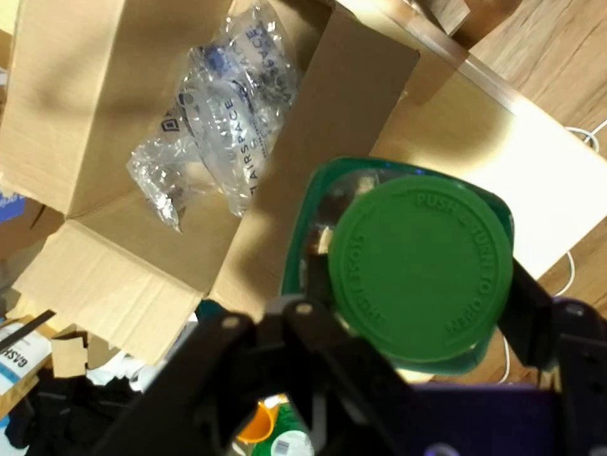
Can you tell me whether point column 241, row 100 or the box at column 105, row 287 is closer to the camera?
the box at column 105, row 287

Which of point column 274, row 109 or the round cap at column 421, row 266 is the shorter distance from the camera?
the round cap at column 421, row 266

Is point column 117, row 90 less than 20 cm out from the lens?
no

